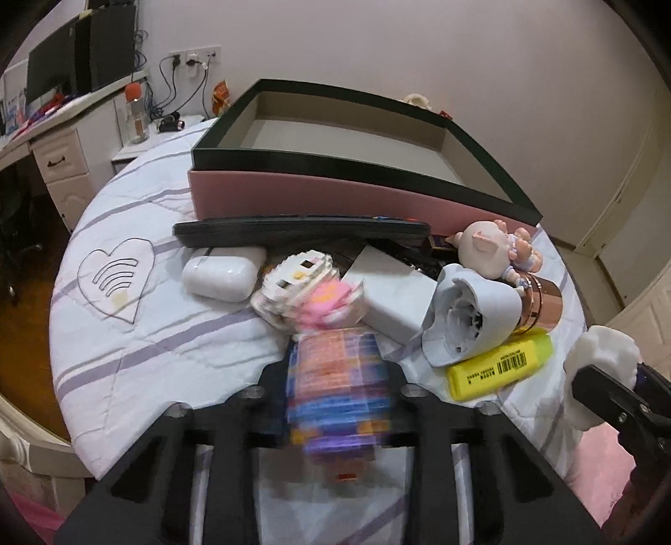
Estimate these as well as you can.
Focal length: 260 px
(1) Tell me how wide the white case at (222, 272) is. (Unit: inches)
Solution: 1.1 in
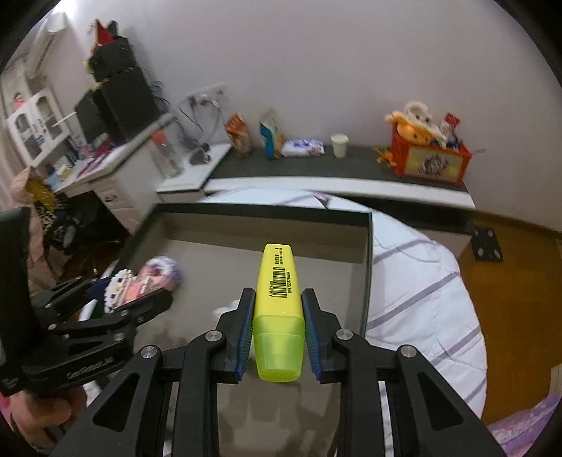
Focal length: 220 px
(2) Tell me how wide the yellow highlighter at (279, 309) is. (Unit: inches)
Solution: 0.9 in
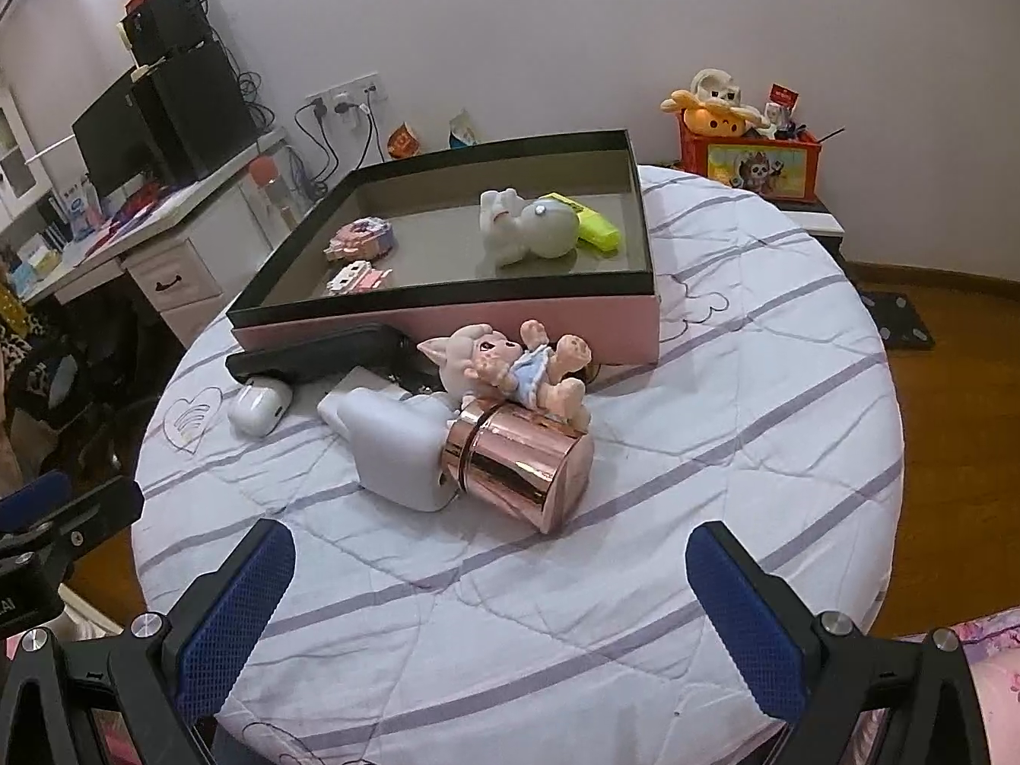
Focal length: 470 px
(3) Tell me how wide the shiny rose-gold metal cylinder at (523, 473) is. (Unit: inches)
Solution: 1.7 in
